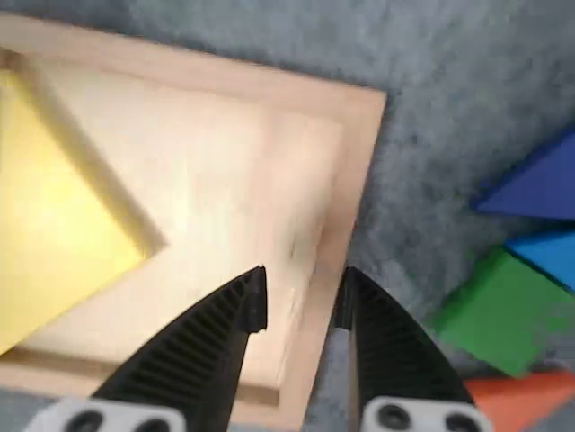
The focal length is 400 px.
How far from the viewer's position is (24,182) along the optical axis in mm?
130

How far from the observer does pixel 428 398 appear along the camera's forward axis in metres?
0.08

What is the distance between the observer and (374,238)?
141mm

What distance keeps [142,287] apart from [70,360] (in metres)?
0.04

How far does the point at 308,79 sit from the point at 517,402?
13.6 cm

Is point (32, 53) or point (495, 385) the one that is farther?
point (495, 385)

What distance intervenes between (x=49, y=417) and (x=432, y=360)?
0.08 m

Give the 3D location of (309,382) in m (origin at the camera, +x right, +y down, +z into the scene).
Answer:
(0.005, 0.061, 0.149)

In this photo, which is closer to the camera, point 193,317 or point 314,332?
point 193,317

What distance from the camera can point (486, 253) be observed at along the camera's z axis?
5.57 inches

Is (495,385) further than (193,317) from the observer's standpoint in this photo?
Yes

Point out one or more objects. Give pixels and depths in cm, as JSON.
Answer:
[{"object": "tray", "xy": [355, 162], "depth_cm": 12.7}]

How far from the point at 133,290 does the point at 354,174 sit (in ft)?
0.29

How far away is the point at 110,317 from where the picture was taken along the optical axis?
0.15 meters

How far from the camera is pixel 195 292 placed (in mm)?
147

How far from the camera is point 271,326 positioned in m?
0.15

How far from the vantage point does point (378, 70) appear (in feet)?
0.42

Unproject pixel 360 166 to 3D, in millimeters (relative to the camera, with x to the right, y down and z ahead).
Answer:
(20, -16, 128)
